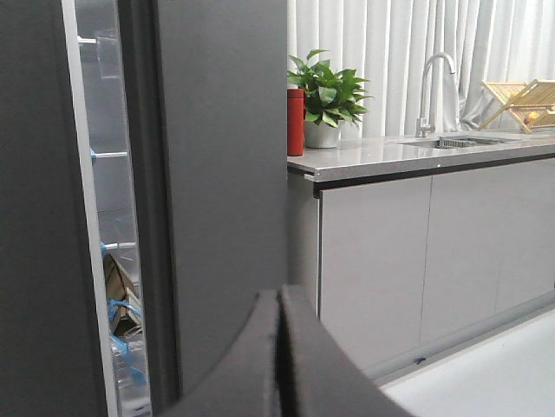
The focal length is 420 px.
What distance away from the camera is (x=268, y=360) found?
0.078m

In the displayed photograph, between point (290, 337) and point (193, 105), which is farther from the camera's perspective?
point (193, 105)

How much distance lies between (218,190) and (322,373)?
85.7cm

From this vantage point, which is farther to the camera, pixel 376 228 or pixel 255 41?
pixel 376 228

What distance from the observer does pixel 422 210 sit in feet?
4.805

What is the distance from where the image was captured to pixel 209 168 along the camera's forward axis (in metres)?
0.892

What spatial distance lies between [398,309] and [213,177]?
92.5 cm

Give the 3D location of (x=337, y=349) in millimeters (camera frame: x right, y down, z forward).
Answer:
(11, 28, 80)

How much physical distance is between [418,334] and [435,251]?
0.314 m

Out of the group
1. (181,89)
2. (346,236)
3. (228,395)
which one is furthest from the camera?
(346,236)

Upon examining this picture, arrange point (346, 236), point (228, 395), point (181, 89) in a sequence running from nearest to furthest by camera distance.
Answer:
point (228, 395) → point (181, 89) → point (346, 236)

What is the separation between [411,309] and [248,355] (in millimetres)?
1576

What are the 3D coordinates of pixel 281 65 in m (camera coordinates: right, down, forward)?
(0.001, -0.314, 1.000)

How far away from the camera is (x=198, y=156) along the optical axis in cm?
86.9

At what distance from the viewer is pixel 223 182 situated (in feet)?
3.028

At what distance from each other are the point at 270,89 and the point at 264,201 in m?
0.263

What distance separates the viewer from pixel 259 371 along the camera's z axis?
0.242 feet

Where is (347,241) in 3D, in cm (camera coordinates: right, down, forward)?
(20.3, 12.9, 129.7)

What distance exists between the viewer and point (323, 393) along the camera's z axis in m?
0.066

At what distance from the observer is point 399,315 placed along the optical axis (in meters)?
1.510

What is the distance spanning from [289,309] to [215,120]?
82.6 cm

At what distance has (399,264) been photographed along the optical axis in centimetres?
146.1

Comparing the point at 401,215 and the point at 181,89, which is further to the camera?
the point at 401,215
